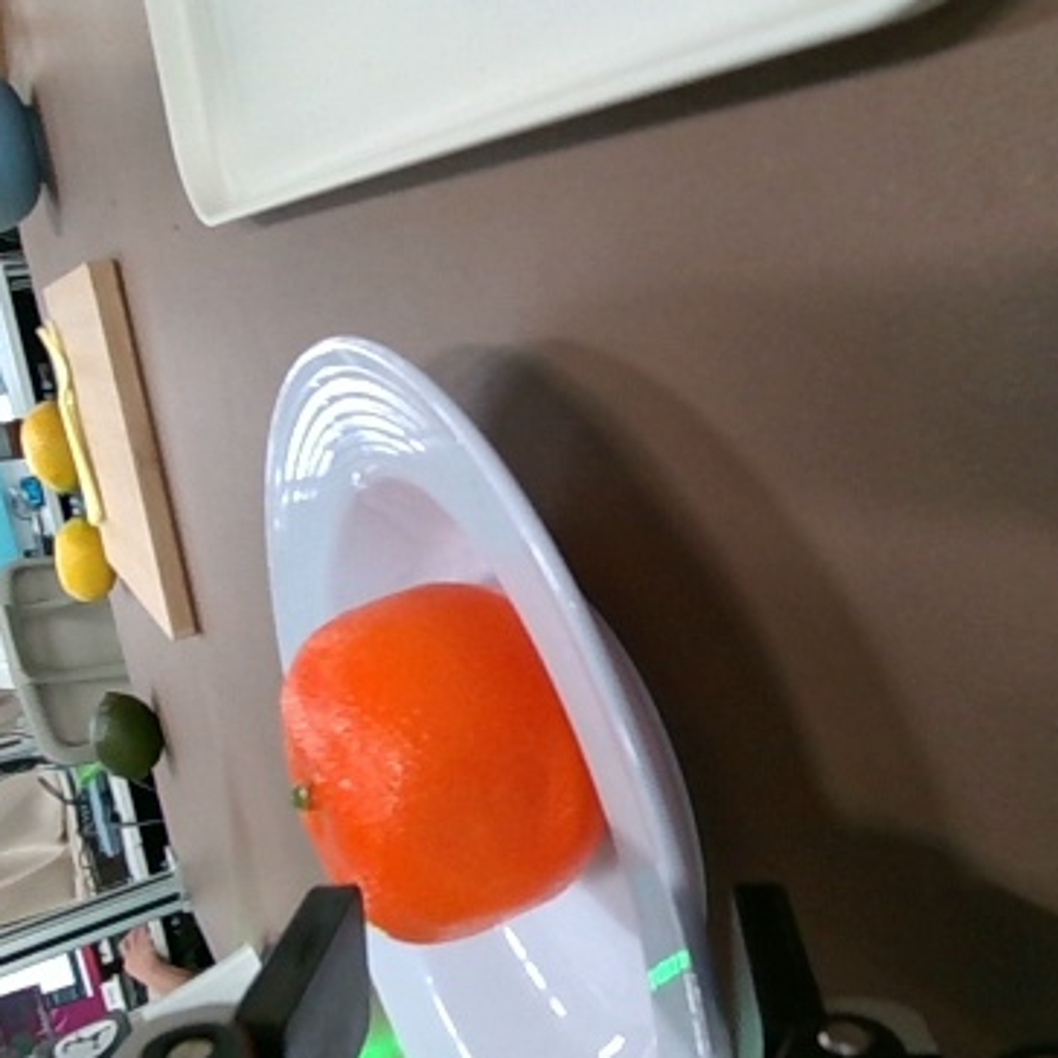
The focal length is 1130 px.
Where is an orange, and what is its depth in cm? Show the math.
Pixel: (443, 783)
Edge pixels: (367, 606), (499, 923)
Apparent size = sqrt((499 - 367)^2 + (923 - 606)^2) = 343 px
Actual size ≈ 6.8 cm
Distance = focal length * actual size / apparent size = 1130 * 6.8 / 343 = 22.4 cm
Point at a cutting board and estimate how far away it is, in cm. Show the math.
Pixel: (85, 303)
Edge pixels: (77, 269), (155, 620)
Apparent size = sqrt((155 - 77)^2 + (620 - 269)^2) = 360 px
Actual size ≈ 23.8 cm
Distance = focal length * actual size / apparent size = 1130 * 23.8 / 360 = 74.7 cm
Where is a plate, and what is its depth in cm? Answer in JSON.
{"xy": [565, 1042], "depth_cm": 26.1}
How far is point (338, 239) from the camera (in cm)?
32.0
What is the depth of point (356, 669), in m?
0.217
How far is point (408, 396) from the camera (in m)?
0.203
